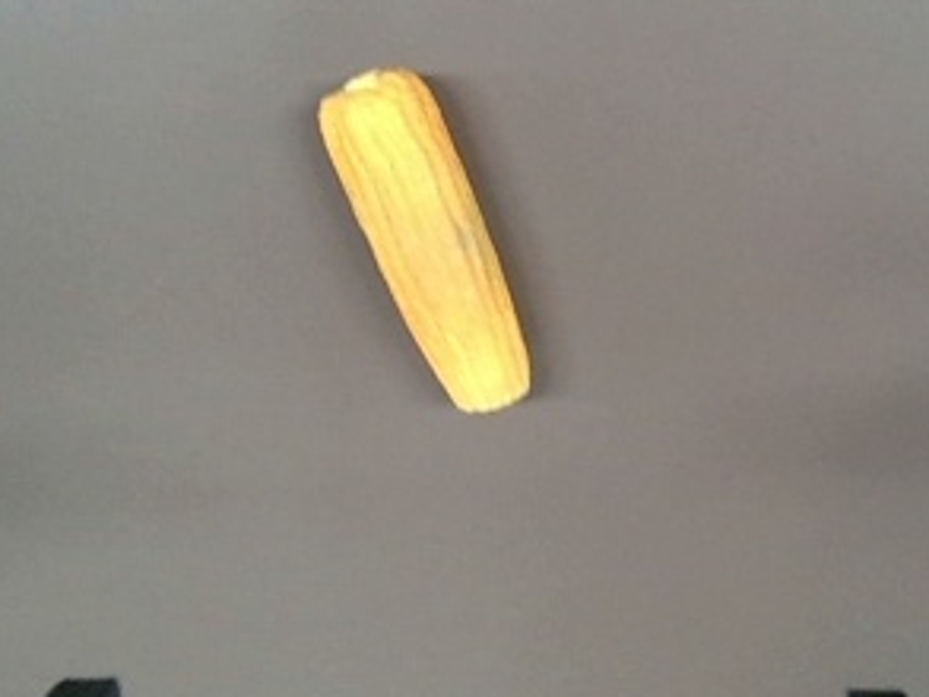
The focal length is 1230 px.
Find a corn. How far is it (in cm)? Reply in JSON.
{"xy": [388, 137], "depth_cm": 50.7}
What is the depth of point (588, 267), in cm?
56.2
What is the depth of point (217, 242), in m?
0.560
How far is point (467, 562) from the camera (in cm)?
59.6
